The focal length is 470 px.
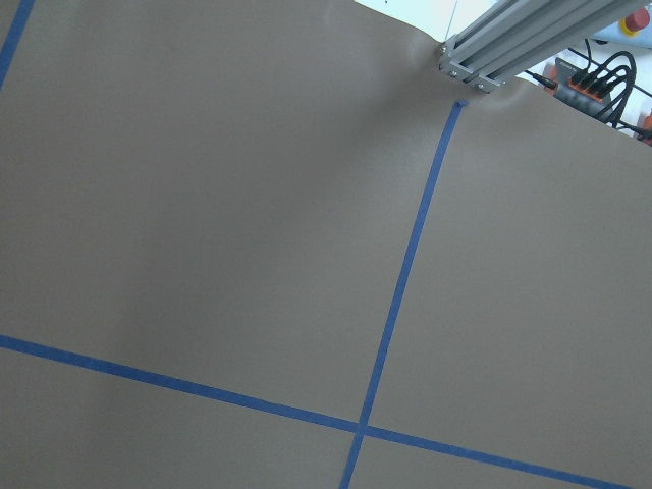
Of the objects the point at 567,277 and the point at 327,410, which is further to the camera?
the point at 567,277

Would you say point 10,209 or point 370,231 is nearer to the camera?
point 10,209

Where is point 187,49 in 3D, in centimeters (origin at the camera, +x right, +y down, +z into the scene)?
(-12.5, -17.8, 42.6)

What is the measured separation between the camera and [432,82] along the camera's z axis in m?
0.488

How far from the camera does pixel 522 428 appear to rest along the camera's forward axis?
51.8cm

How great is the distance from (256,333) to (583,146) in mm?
420

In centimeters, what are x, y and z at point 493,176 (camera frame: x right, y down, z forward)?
(18.0, -7.5, 50.9)

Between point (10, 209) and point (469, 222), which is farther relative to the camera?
point (469, 222)

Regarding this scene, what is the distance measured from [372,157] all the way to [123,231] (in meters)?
0.243

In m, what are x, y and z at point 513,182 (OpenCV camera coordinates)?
(0.205, -0.069, 0.515)

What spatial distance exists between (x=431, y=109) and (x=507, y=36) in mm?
105

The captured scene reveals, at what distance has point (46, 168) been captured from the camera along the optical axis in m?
0.397

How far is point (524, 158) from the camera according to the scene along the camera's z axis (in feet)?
1.701

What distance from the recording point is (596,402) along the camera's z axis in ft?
1.785

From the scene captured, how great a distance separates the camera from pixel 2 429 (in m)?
0.388

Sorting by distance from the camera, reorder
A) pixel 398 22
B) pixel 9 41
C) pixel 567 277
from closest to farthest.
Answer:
pixel 9 41, pixel 398 22, pixel 567 277

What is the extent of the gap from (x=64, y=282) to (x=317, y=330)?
22.6cm

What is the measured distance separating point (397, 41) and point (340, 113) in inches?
3.84

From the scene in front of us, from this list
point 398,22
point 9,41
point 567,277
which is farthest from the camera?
point 567,277

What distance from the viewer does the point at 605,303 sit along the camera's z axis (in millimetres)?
548

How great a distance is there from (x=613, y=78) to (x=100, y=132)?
24.30 inches

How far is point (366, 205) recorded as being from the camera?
1.545ft

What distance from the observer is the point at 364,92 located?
1.542ft
